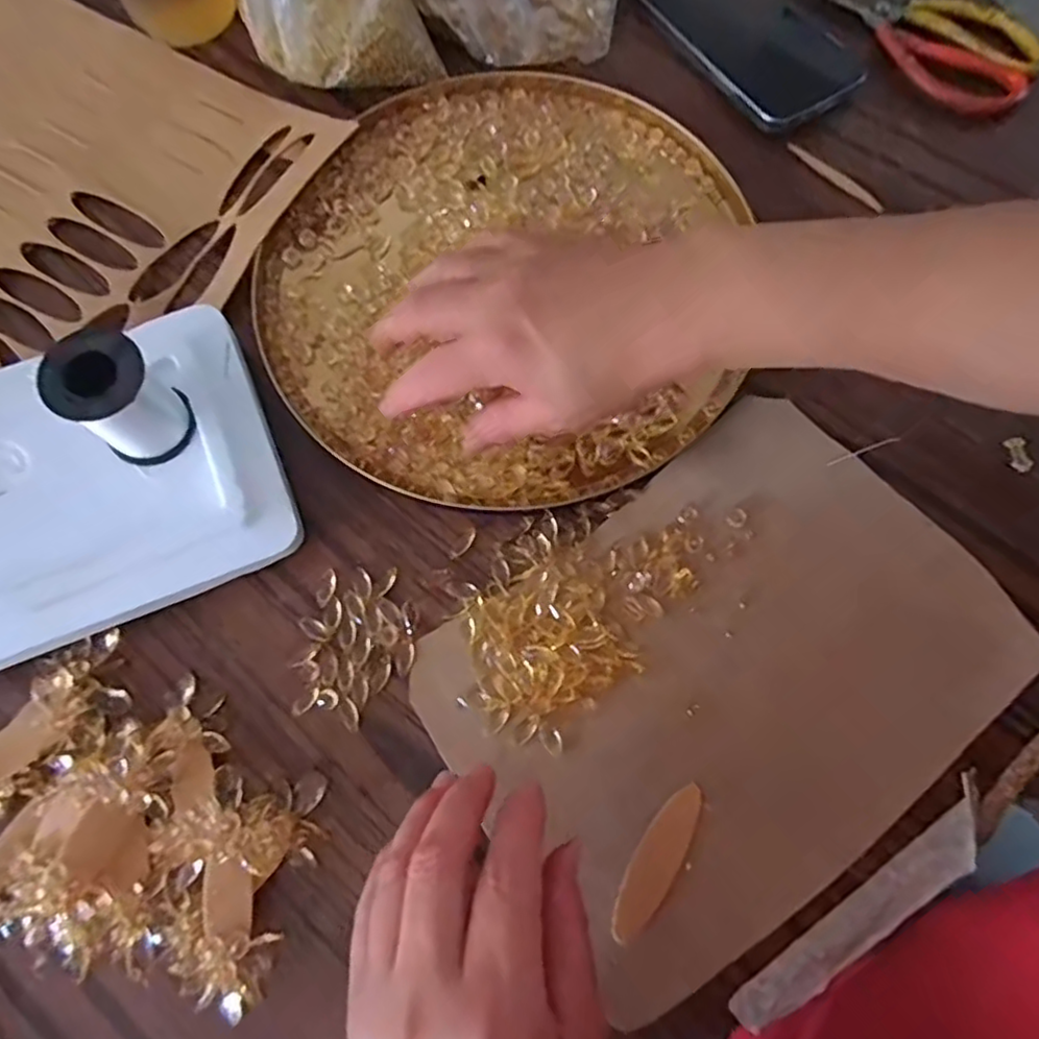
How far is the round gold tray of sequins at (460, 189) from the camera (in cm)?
37.7
